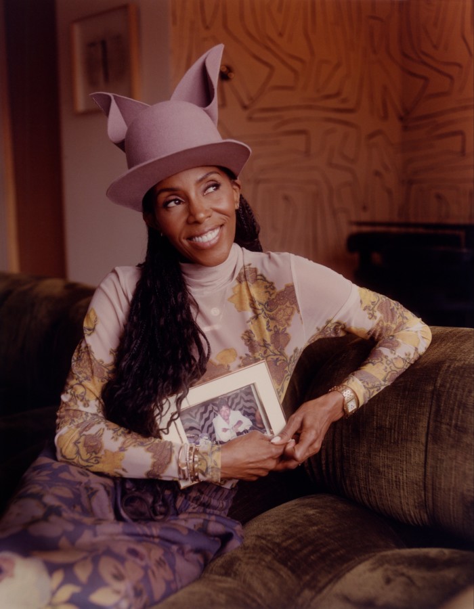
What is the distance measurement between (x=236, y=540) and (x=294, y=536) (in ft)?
0.38

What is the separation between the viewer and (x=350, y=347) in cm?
140

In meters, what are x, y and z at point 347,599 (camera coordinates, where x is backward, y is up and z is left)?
(-0.97, -0.49, -0.18)

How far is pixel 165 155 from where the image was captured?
1.07 meters

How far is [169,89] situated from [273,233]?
1.04m

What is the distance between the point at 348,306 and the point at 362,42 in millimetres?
2902

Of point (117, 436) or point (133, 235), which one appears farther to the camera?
point (133, 235)

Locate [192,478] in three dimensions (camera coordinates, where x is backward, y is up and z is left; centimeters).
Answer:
(-108, -32, 8)

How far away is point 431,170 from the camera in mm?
3822

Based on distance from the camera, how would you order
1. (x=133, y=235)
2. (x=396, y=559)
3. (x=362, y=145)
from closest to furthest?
1. (x=396, y=559)
2. (x=133, y=235)
3. (x=362, y=145)

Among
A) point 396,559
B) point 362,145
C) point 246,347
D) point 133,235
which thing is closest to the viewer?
point 396,559

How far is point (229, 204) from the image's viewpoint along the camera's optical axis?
1.20 m

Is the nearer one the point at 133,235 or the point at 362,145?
the point at 133,235

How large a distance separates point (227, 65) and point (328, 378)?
6.52 feet

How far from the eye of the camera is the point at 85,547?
985 mm

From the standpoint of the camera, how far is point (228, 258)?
1.26 metres

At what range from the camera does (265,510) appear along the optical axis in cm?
143

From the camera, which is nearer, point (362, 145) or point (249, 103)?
point (249, 103)

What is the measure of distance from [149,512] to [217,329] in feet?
1.30

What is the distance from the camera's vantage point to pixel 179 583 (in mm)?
1040

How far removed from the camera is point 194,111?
1.17 m

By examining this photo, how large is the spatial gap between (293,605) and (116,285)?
72 centimetres

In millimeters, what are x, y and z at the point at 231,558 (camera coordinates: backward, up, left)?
(-1128, -490, 10)
